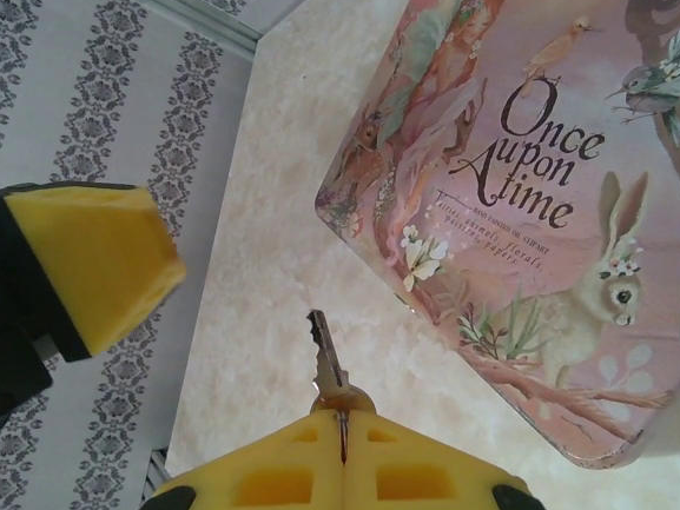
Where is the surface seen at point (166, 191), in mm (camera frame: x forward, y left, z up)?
(771, 289, 106)

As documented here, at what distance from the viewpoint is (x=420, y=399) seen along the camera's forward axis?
328 millimetres

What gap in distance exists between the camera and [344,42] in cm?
53.7

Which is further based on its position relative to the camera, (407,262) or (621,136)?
(407,262)

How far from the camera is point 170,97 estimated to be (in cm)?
77.4

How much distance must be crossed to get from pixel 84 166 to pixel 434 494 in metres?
0.767

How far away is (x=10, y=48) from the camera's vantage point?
646 millimetres

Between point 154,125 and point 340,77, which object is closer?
point 340,77

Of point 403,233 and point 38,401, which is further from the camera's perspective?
point 38,401

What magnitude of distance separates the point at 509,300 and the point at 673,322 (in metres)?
0.060

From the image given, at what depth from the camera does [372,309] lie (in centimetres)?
39.1

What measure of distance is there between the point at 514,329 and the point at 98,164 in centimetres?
70.8

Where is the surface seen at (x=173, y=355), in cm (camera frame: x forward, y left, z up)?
(77.3, 27.9, -16.8)

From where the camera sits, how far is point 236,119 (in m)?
0.841

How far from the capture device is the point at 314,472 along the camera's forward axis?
0.223ft

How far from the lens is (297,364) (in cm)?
46.5

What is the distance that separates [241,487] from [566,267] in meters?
0.151

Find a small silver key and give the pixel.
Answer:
[328,362]
